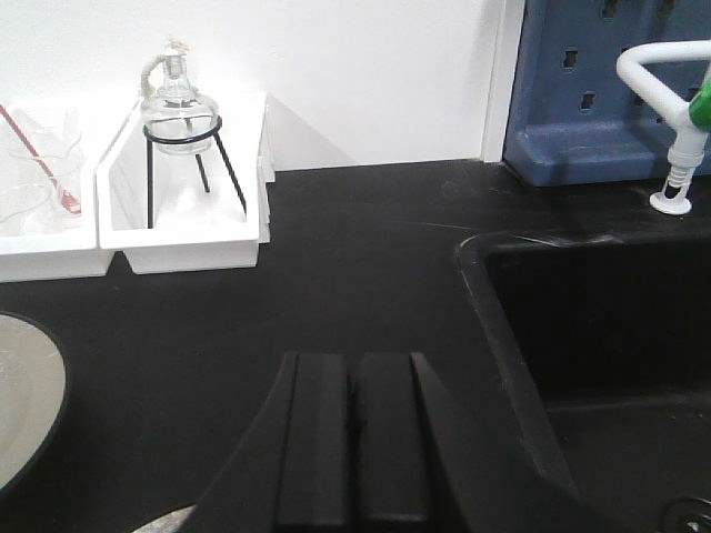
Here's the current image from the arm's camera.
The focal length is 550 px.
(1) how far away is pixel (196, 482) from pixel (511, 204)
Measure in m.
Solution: 0.463 meters
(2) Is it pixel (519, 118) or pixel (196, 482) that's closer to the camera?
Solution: pixel (196, 482)
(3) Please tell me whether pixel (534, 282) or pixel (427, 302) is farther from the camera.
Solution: pixel (534, 282)
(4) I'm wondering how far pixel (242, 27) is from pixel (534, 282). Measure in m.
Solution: 0.446 meters
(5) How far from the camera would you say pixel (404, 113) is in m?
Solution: 0.723 meters
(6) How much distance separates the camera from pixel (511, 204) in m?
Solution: 0.669 meters
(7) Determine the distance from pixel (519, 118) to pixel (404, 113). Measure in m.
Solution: 0.145 meters
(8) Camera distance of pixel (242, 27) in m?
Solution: 0.644 meters
